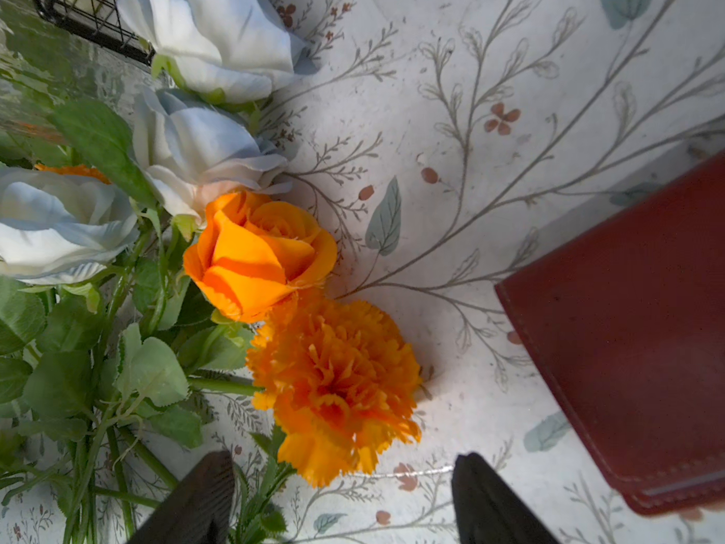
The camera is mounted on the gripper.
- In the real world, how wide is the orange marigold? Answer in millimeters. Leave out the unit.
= 60
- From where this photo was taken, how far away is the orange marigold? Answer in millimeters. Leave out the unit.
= 129
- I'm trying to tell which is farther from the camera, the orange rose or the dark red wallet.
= orange rose
